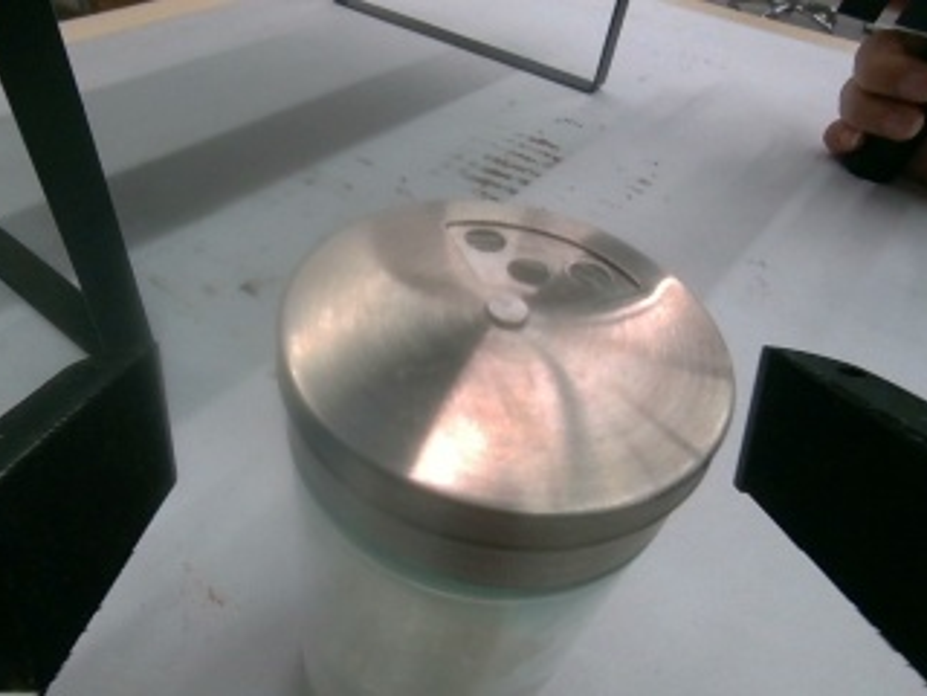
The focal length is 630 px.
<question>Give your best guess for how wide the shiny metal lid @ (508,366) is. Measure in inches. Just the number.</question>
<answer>1.7</answer>
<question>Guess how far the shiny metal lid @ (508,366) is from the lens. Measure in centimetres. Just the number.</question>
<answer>6.4</answer>
